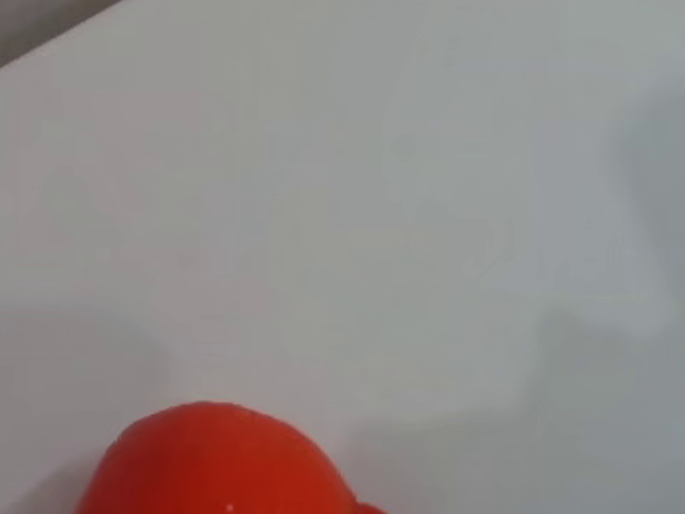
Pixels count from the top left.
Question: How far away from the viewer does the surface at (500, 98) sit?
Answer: around 391 mm

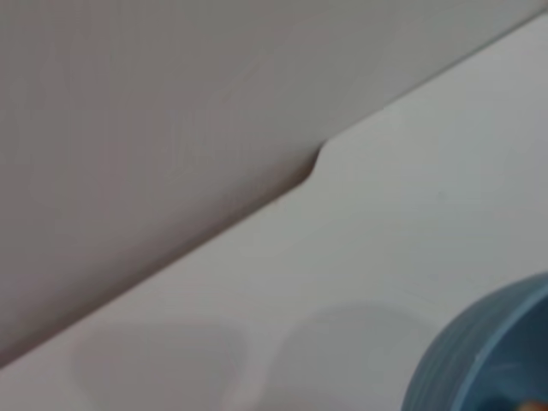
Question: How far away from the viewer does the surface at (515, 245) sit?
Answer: around 401 mm

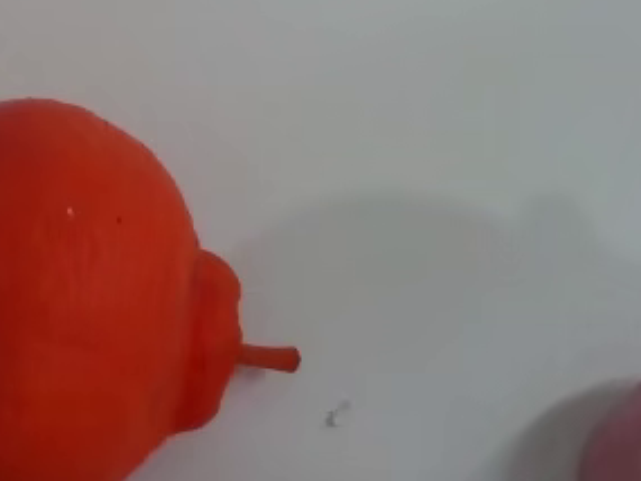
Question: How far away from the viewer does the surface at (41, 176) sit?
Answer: around 256 mm

